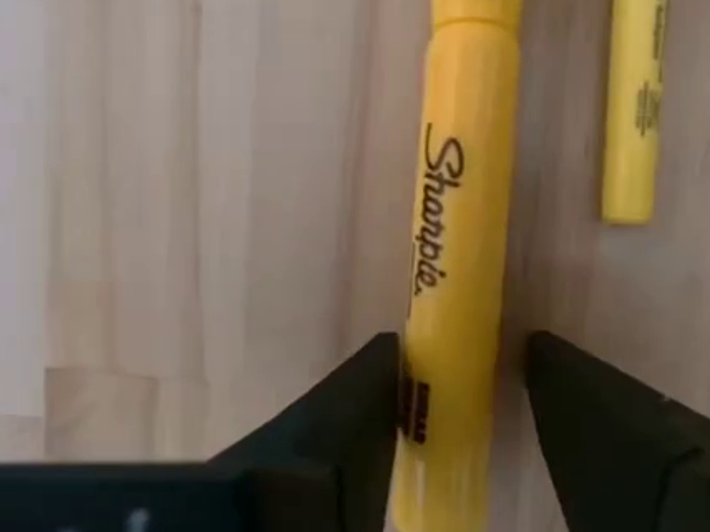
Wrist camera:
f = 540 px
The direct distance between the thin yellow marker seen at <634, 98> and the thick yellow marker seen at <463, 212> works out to 1.5 inches.
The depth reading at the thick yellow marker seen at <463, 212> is 3.5 inches.
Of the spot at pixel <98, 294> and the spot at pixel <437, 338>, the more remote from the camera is the spot at pixel <98, 294>.
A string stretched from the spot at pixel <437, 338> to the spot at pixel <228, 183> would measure 2.1 inches.
